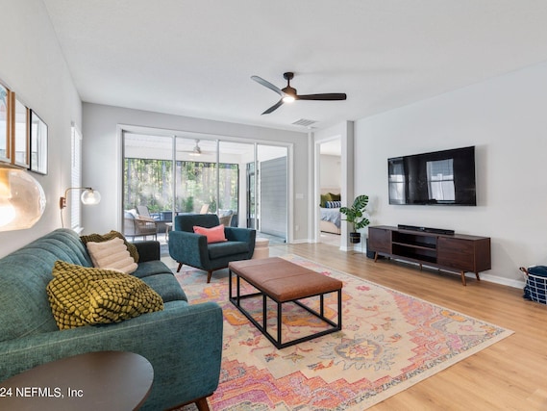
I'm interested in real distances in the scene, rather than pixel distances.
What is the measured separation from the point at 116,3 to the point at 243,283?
3.06 metres

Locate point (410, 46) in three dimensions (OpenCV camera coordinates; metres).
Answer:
(1.42, -1.64, 2.88)

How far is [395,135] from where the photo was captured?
494 cm

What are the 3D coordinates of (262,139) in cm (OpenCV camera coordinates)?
(-22, -145, 624)

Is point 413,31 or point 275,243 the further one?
point 275,243

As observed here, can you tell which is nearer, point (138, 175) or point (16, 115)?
point (16, 115)

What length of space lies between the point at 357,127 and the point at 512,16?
3.40 meters

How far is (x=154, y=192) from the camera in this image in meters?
5.35

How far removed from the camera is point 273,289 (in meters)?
2.17

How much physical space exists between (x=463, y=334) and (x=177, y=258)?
3493 mm

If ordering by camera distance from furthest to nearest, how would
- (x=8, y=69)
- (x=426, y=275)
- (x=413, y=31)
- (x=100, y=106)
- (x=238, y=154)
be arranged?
(x=238, y=154), (x=100, y=106), (x=426, y=275), (x=413, y=31), (x=8, y=69)

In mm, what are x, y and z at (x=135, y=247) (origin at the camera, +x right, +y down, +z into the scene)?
(-1391, 426, 2925)

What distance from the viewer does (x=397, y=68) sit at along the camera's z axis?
3.40 m

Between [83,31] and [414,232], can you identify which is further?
[414,232]

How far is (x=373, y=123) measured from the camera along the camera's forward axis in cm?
537

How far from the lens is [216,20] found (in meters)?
2.56

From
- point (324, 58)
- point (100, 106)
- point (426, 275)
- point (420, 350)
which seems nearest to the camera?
point (420, 350)

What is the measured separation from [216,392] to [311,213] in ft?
17.5

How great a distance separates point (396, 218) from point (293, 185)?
245cm

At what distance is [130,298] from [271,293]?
110 centimetres

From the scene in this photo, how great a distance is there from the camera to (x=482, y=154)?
12.2 ft

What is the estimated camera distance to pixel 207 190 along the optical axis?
5.77 metres

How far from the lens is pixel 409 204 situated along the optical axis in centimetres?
460
